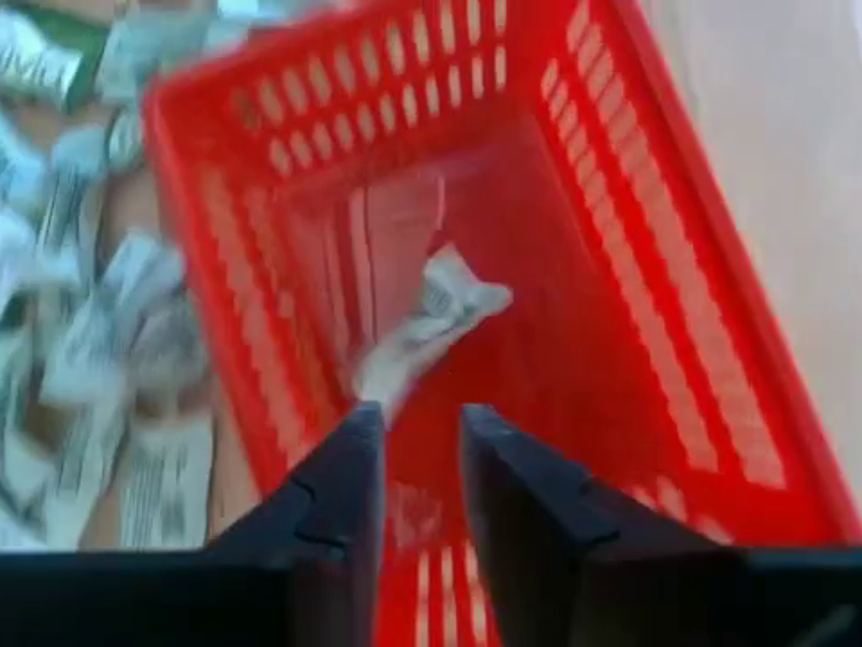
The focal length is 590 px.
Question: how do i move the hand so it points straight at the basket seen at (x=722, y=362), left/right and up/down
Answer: Move the gripper 7 cm right and 0 cm up.

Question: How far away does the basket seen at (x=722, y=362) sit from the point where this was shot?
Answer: It's roughly 13 cm from the lens.

